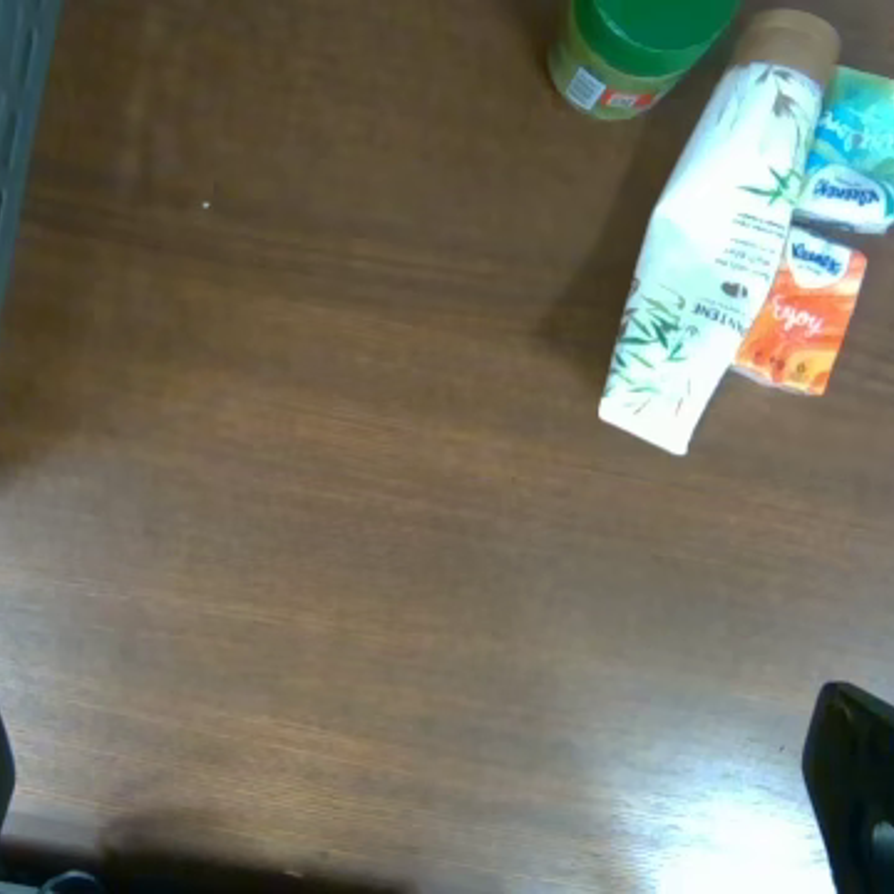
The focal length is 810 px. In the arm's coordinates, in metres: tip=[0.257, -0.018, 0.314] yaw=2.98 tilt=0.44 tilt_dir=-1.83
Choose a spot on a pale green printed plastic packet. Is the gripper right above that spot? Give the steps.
Pale green printed plastic packet: at (877, 108)
Going straight down, the gripper lands at: (383, 501)
Gap right in the picture ≈ 0.237 m
Gap up in the picture ≈ 0.197 m
Picture right, in the arm's axes = (cos(yaw), sin(yaw)) = (cos(2.98), sin(2.98)) = (-0.987, 0.161)
Picture up, in the arm's axes = (-sin(yaw), cos(yaw)) = (-0.161, -0.987)
Move = gap right × picture right + gap up × picture up = 0.237 × (-0.987, 0.161) + 0.197 × (-0.161, -0.987) = (-0.266, -0.156) m
New position = tip + move = (0.257, -0.018) + (-0.266, -0.156) = (-0.009, -0.174) m
Length of the move = √((-0.266)² + (-0.156)²) = 0.308 m
Lined up (within 0.02 m)? 0.308 ≥ 0.02, so no
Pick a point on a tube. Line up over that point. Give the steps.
Tube: at (723, 209)
Going straight down, the gripper lands at: (383, 501)
Gap right in the picture ≈ 0.158 m
Gap up in the picture ≈ 0.143 m
Picture right, in the arm's axes = (cos(yaw), sin(yaw)) = (cos(2.98), sin(2.98)) = (-0.987, 0.161)
Picture up, in the arm's axes = (-sin(yaw), cos(yaw)) = (-0.161, -0.987)
Move = gap right × picture right + gap up × picture up = 0.158 × (-0.987, 0.161) + 0.143 × (-0.161, -0.987) = (-0.179, -0.116) m
New position = tip + move = (0.257, -0.018) + (-0.179, -0.116) = (0.078, -0.134) m
Length of the move = √((-0.179)² + (-0.116)²) = 0.213 m
Lined up to begin with (within 0.02 m)? 0.213 ≥ 0.02, so no
